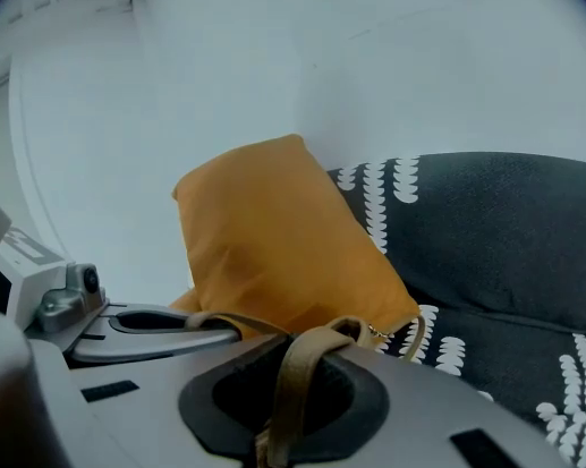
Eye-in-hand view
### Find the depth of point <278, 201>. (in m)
0.30 m

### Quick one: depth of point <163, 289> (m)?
0.95 m

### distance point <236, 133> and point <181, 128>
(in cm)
45 cm

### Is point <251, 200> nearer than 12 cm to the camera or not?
No

